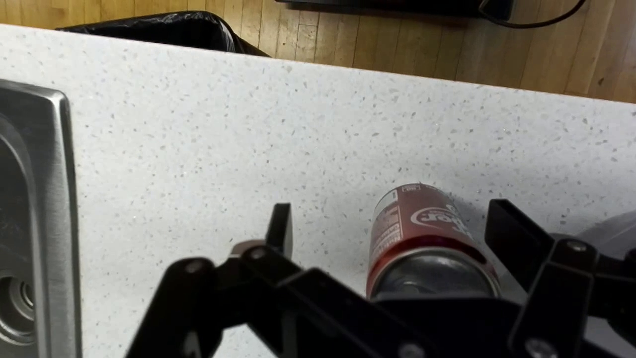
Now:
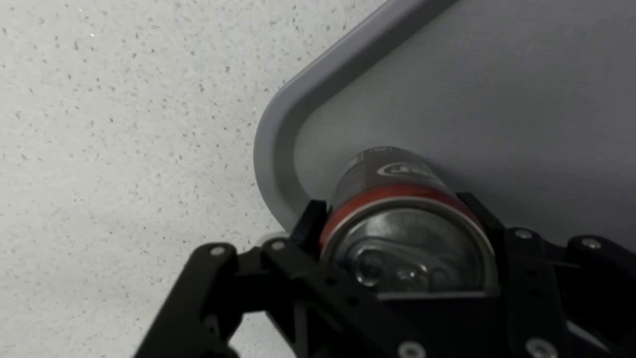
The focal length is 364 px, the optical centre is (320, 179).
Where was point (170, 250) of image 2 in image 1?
out of view
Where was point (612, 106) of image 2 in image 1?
out of view
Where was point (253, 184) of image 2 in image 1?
out of view
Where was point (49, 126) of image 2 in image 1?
out of view
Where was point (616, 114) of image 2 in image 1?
out of view
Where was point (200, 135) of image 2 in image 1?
out of view
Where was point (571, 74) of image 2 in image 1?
out of view
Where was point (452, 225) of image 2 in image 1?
moved
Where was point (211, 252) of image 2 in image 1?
on the gripper
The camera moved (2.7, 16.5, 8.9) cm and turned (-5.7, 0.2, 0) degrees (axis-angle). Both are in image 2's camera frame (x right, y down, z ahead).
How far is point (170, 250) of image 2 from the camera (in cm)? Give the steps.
In image 1: out of view, so can't triangulate
Depth by eye ≈ 24.1 cm
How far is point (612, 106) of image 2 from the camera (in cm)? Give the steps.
In image 1: out of view, so can't triangulate
Depth by eye ≈ 17.6 cm
